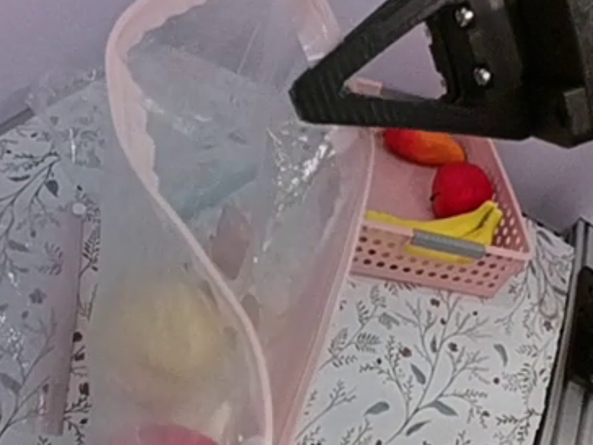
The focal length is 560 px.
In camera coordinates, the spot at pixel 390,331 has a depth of fifty-four centimetres.
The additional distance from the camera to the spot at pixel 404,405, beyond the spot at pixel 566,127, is thirty-two centimetres.
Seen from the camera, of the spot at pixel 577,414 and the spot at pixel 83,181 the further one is the spot at pixel 83,181.
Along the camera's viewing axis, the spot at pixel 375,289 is fifty-seven centimetres out.
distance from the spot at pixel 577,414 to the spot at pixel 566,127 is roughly forty-seven centimetres
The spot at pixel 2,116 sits sixty-six centimetres from the camera.
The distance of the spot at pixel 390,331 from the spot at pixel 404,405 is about eight centimetres.
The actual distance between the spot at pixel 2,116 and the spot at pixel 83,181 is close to eighteen centimetres.
